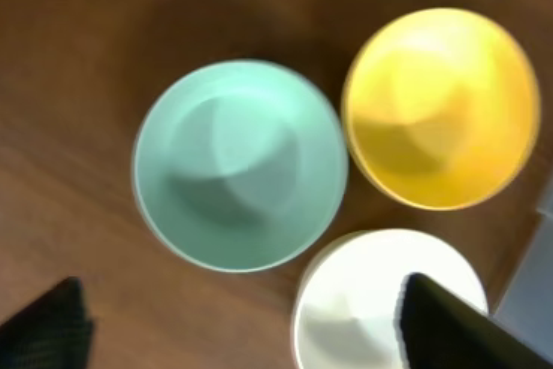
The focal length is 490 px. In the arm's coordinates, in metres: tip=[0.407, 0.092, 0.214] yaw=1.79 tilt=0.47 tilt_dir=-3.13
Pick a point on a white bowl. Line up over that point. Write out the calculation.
White bowl: at (345, 336)
Where the gripper would land: (211, 181)
Error right in the image ~ 0.092 m
Error up in the image ~ -0.106 m
Image right, in the arm's axes = (cos(yaw), sin(yaw)) = (cos(1.79), sin(1.79)) = (-0.217, 0.976)
Image up, in the arm's axes = (-sin(yaw), cos(yaw)) = (-0.976, -0.217)
Move = error right * image right + error up * image up = 0.092 * (-0.217, 0.976) + (-0.106) * (-0.976, -0.217) = (0.083, 0.113) m
Goal = tip + move = (0.407, 0.092) + (0.083, 0.113) = (0.490, 0.205) m
Length of the move = sqrt(0.083**2 + 0.113**2) = 0.140 m
Lined up before moving (within 0.02 m)? 0.140 >= 0.02, so no
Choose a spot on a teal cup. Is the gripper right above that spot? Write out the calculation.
Teal cup: at (239, 159)
Where the gripper would land: (211, 181)
Error right in the image ~ 0.019 m
Error up in the image ~ 0.014 m
Image right, in the arm's axes = (cos(yaw), sin(yaw)) = (cos(1.79), sin(1.79)) = (-0.217, 0.976)
Image up, in the arm's axes = (-sin(yaw), cos(yaw)) = (-0.976, -0.217)
Move = error right * image right + error up * image up = 0.019 * (-0.217, 0.976) + 0.014 * (-0.976, -0.217) = (-0.018, 0.016) m
Goal = tip + move = (0.407, 0.092) + (-0.018, 0.016) = (0.389, 0.108) m
Length of the move = sqrt((-0.018)**2 + 0.016**2) = 0.024 m
Lined up (within 0.02 m)? 0.024 >= 0.02, so no
